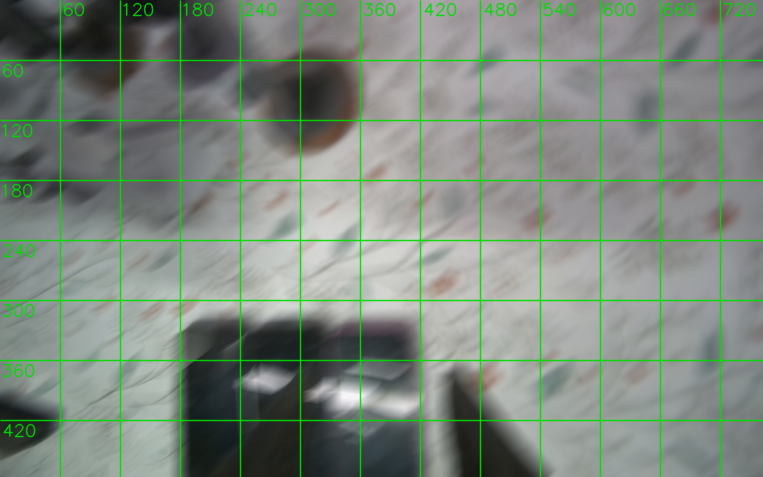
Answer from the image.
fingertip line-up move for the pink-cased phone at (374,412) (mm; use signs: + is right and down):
-2, +132
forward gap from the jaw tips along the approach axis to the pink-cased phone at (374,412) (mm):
69
